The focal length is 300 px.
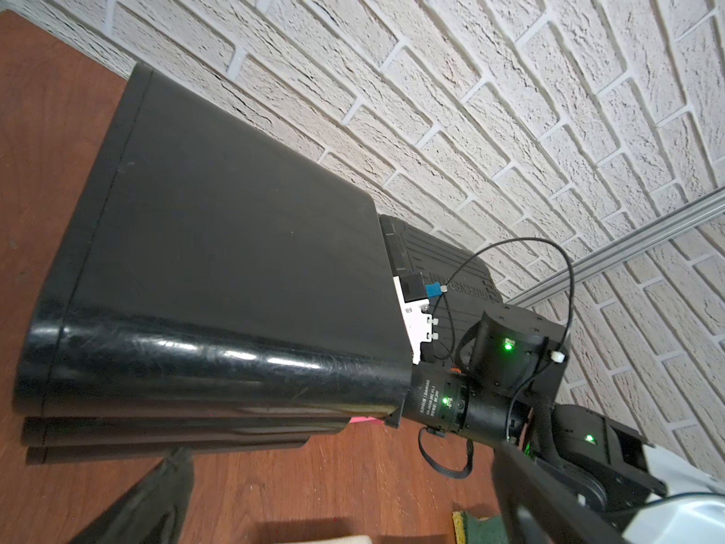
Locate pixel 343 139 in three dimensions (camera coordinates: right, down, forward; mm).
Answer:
(-34, -208, 522)

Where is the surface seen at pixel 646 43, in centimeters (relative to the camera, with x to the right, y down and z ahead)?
(40.0, -30.2, 46.5)

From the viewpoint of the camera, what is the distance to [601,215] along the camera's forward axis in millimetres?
717

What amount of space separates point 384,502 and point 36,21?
0.693 m

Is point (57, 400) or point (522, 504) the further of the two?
point (57, 400)

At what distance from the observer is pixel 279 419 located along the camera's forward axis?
177 millimetres

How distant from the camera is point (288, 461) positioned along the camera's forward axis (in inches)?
11.77

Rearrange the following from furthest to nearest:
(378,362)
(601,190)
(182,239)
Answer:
(601,190) → (378,362) → (182,239)

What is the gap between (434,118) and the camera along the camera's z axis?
515 millimetres

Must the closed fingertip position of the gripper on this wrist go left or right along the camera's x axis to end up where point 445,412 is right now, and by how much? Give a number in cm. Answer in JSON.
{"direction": "right", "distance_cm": 7.1}

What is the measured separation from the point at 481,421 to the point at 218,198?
0.244 meters

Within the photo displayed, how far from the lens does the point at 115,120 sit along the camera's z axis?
154mm

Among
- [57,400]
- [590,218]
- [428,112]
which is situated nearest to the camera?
[57,400]

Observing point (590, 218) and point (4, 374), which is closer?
point (4, 374)

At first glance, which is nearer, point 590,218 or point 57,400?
point 57,400

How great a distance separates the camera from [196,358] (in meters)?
0.128

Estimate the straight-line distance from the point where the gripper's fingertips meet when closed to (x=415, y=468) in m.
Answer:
0.369

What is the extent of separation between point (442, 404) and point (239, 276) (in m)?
0.184

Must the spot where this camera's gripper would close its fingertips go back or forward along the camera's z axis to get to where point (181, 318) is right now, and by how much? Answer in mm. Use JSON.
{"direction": "forward", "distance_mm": 34}

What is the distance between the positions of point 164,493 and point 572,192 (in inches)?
30.95

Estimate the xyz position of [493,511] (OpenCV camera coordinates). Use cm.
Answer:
(19.4, 33.5, 45.9)

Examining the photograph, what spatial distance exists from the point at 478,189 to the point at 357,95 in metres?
0.302

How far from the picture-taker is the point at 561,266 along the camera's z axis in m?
0.850

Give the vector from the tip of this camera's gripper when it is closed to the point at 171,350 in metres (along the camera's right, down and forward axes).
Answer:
(-0.075, -0.022, 0.029)

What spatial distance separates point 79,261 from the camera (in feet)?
0.368

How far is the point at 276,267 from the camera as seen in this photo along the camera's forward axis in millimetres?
176

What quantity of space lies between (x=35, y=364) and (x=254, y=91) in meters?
0.454
